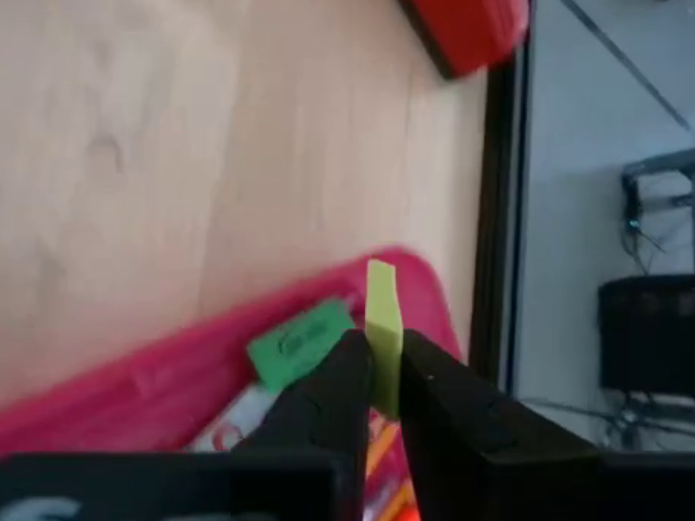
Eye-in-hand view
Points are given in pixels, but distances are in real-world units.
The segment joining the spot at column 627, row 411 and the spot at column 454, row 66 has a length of 2287 millimeters.
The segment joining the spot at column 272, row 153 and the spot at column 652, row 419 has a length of 2356 millimeters.
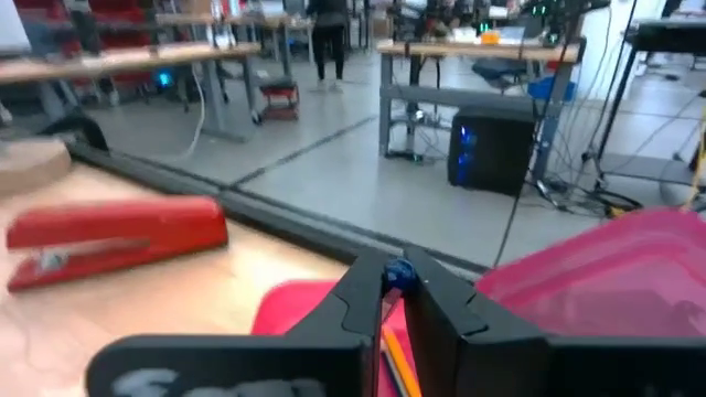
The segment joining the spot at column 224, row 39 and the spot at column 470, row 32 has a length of 1914 millimeters.
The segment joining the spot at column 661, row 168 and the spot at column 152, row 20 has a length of 4561 millimeters.
